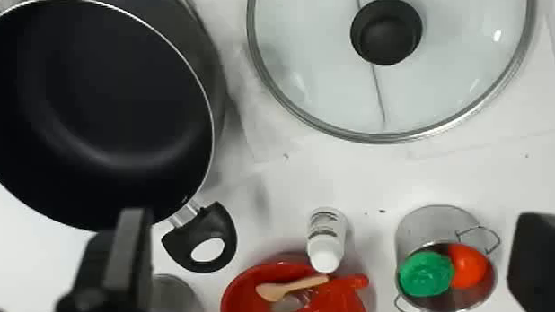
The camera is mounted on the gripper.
Input: Ignoring left and right, is the dark knob up or down from the white bottle in the picture?
A. up
B. down
Output: A
Input: Is the width of the dark knob over 3.3cm?
A. No
B. Yes
Output: B
